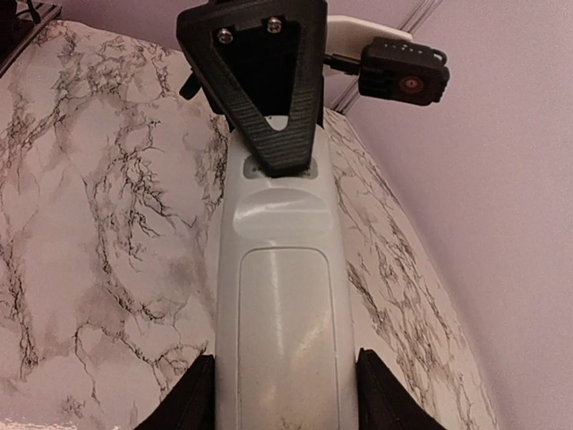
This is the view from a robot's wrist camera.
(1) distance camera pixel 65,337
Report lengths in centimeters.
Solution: About 16.5 cm from the camera.
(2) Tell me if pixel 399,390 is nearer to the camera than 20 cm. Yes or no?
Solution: Yes
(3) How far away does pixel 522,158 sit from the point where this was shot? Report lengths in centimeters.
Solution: I'd say 43.0 cm.
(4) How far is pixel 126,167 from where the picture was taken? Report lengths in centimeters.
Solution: 28.5 cm or so.
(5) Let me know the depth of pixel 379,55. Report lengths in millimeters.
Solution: Around 152 mm.
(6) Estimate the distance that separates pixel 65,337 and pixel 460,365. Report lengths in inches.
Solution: 19.9 in or so.
